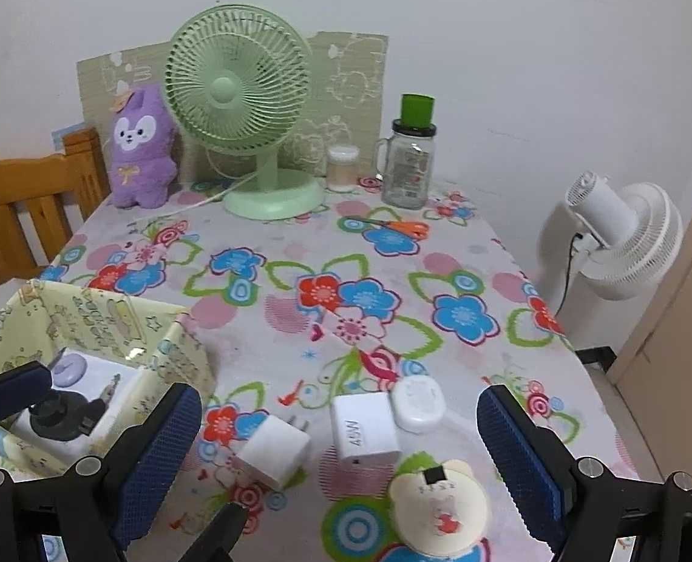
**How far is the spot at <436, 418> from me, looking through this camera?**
28.4 cm

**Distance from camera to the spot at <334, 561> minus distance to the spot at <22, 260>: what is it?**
-48.9 cm

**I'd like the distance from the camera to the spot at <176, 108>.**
45.1 cm

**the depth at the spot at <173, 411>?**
9.1 cm

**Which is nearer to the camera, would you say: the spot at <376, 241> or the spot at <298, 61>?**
the spot at <298, 61>

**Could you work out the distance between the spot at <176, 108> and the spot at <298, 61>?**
19.1 cm

